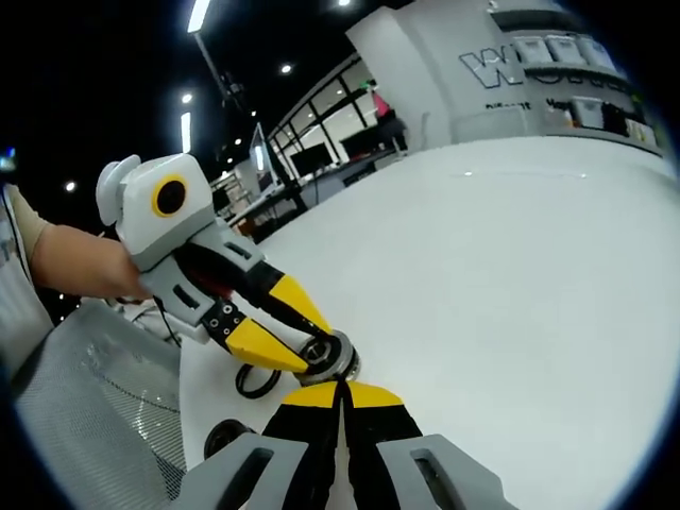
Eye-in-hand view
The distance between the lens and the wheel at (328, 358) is 0.12 metres.
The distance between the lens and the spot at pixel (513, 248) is 0.15 metres.
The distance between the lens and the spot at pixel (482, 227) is 0.20 metres.
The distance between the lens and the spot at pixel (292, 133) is 3.80 metres.
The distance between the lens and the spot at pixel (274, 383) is 0.15 metres.
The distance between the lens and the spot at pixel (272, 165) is 0.64 metres.
